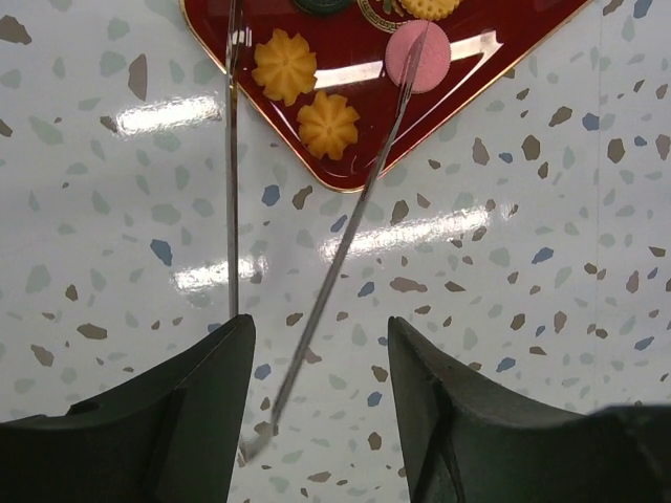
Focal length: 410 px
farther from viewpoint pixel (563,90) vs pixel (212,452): Pixel (563,90)
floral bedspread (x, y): Not visible
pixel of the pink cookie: (434,63)
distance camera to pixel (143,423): 6 centimetres
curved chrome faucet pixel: Curved chrome faucet not found
